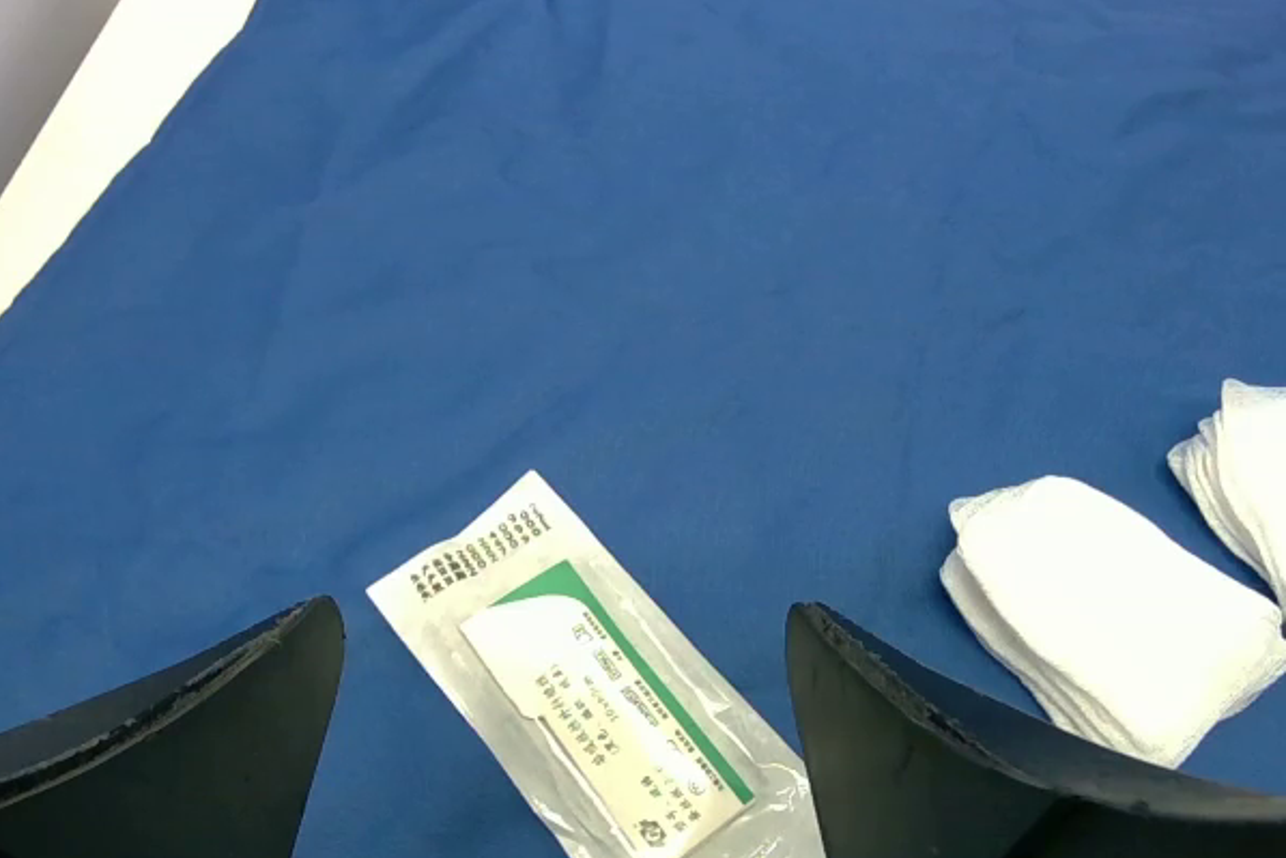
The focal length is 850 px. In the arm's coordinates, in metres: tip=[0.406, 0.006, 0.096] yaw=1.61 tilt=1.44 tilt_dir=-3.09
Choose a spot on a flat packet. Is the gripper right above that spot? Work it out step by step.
Flat packet: at (598, 717)
Spot straight below the gripper: (589, 740)
Gap right in the picture: about 0.002 m
Gap up in the picture: about 0.006 m
Picture right, in the arm's axes = (cos(yaw), sin(yaw)) = (cos(1.61), sin(1.61)) = (-0.039, 0.999)
Picture up, in the arm's axes = (-sin(yaw), cos(yaw)) = (-0.999, -0.039)
Move = gap right * picture right + gap up * picture up = 0.002 * (-0.039, 0.999) + 0.006 * (-0.999, -0.039) = (-0.006, 0.002) m
New position = tip + move = (0.406, 0.006) + (-0.006, 0.002) = (0.400, 0.008) m
Length of the move = sqrt((-0.006)^2 + 0.002^2) = 0.006 m
Lined up (within 0.02 m)? 0.006 < 0.02, so yes
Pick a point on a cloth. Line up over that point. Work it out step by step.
Cloth: at (663, 254)
Spot straight below the gripper: (589, 740)
Gap right in the picture: about 0.023 m
Gap up in the picture: about 0.174 m
Picture right, in the arm's axes = (cos(yaw), sin(yaw)) = (cos(1.61), sin(1.61)) = (-0.039, 0.999)
Picture up, in the arm's axes = (-sin(yaw), cos(yaw)) = (-0.999, -0.039)
Move = gap right * picture right + gap up * picture up = 0.023 * (-0.039, 0.999) + 0.174 * (-0.999, -0.039) = (-0.175, 0.016) m
New position = tip + move = (0.406, 0.006) + (-0.175, 0.016) = (0.231, 0.022) m
Length of the move = sqrt((-0.175)^2 + 0.016^2) = 0.176 m
Already lined up (within 0.02 m)? 0.176 >= 0.02, so no
